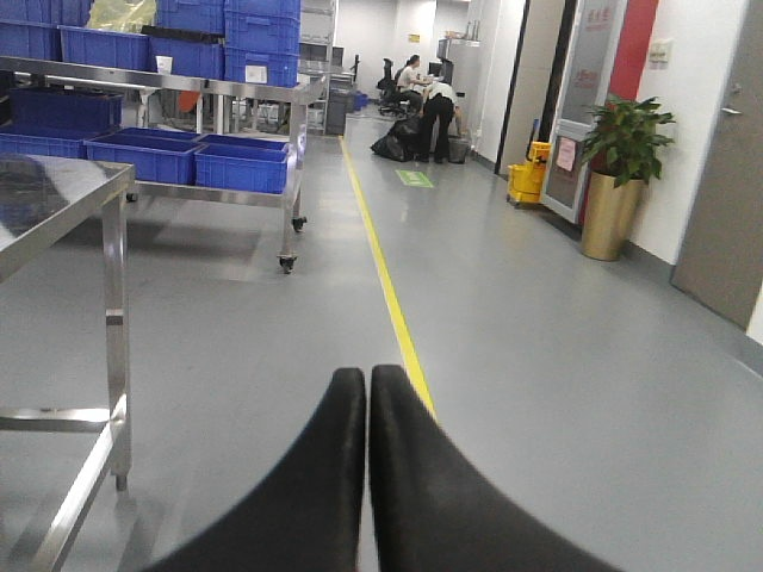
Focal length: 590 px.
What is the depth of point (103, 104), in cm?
296.4
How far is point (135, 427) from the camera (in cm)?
163.6
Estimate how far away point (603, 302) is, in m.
3.053
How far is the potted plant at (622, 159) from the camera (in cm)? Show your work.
Physical size ≈ 95.5 cm
Endpoints: (595, 257), (639, 102)
Size in the image = √((639 - 595)² + (257 - 102)²) = 161 px
Distance from the camera = focal length · physical size / size in the image = 590 · 95.5 / 161 = 350.0 cm
